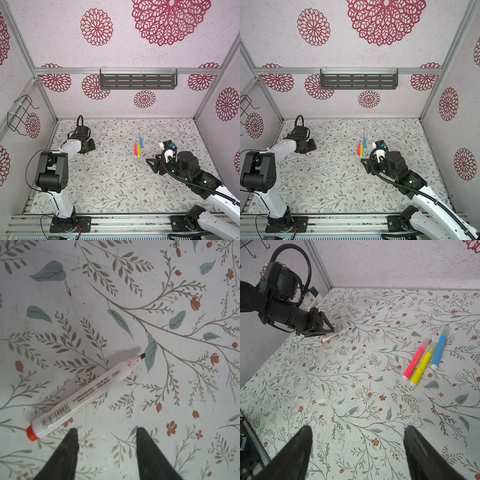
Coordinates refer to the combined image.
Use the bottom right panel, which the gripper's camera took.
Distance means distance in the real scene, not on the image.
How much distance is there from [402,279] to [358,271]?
0.224 metres

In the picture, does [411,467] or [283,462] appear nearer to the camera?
[283,462]

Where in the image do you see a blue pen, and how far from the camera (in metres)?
[439,349], 0.354 metres

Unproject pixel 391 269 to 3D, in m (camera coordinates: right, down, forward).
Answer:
(0.134, -0.368, 0.571)

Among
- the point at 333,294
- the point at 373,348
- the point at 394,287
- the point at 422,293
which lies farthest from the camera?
the point at 333,294

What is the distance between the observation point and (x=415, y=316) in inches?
18.02

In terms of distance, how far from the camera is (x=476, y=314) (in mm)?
387

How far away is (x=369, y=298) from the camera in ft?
1.987

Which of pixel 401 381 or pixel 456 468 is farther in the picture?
pixel 401 381

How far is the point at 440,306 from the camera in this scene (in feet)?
1.459

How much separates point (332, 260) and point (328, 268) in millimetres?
65

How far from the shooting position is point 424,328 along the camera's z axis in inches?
16.53

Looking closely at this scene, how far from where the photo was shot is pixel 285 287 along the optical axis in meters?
0.323

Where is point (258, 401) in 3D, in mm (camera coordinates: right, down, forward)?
(-375, 143, 495)

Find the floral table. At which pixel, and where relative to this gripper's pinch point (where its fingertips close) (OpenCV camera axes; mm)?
(354,395), offset (-13, 46, 283)

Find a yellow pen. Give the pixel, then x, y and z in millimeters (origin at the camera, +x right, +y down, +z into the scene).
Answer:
(422, 368), at (160, 18, 344)

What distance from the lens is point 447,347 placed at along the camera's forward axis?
36.4 centimetres

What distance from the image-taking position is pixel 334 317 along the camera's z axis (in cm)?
62.3

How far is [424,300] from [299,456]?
548 millimetres

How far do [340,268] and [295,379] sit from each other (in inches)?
23.00
